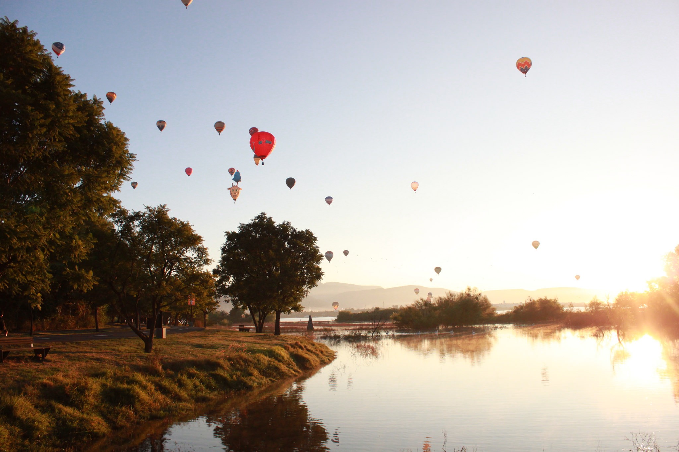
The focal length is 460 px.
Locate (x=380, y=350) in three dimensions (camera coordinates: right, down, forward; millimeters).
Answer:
(4207, 12707, 46719)

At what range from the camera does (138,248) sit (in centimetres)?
2395

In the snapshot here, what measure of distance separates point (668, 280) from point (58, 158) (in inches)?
2809

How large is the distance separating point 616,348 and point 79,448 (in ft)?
143

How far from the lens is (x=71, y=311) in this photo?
50906 millimetres

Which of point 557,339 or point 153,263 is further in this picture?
point 557,339

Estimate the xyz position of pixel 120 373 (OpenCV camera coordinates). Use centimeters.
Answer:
(-884, 595, 1848)

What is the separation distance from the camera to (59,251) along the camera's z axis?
18469 millimetres

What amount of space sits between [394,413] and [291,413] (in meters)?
4.26

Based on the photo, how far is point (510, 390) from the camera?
23.5m

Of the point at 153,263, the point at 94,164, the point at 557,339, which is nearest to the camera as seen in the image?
the point at 94,164

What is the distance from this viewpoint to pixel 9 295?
34.5 meters

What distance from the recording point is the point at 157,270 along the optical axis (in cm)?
2488

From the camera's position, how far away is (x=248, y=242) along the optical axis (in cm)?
4800

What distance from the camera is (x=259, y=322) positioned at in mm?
51750

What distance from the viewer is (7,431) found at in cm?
1202

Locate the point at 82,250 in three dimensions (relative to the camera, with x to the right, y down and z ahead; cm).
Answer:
(-1044, 101, 1858)

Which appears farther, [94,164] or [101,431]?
[94,164]

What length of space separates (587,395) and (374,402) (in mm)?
10223

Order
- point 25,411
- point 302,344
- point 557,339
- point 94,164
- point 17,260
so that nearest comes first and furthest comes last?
point 25,411
point 17,260
point 94,164
point 302,344
point 557,339

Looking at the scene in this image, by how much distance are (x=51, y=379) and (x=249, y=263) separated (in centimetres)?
3161

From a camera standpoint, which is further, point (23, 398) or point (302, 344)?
point (302, 344)

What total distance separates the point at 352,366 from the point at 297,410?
52.1 feet
